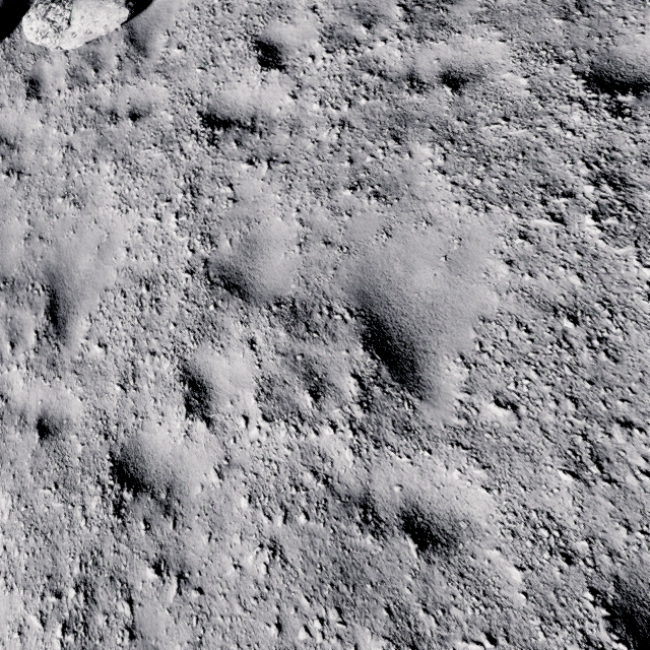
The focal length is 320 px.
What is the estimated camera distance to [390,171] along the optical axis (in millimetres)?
3258

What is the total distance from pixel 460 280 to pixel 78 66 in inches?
258

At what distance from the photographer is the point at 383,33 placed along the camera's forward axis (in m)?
3.66

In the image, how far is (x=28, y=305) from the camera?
4.25m

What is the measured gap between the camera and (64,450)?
353 centimetres

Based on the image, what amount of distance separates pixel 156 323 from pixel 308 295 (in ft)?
5.79

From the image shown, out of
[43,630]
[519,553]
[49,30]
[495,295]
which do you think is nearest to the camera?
[519,553]

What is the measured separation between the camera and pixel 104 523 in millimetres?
3137

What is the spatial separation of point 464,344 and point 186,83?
484 cm

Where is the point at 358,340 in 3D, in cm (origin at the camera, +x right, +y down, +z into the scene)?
(29, 14, 288)

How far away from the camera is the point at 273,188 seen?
3578 mm

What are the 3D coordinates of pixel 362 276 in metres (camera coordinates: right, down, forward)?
(0.35, -0.45, 3.03)

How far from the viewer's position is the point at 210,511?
2887 millimetres

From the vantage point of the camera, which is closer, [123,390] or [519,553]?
[519,553]

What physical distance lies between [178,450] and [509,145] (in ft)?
13.9

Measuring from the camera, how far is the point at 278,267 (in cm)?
329

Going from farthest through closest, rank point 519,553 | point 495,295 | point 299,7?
point 299,7 → point 495,295 → point 519,553

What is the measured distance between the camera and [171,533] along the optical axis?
292cm

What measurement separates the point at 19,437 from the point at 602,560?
5577 mm

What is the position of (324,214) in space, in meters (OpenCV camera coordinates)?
(-0.01, -1.13, 3.32)

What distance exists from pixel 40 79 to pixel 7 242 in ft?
9.20

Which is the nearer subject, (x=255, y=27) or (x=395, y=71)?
(x=395, y=71)

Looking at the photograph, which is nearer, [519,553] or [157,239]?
[519,553]
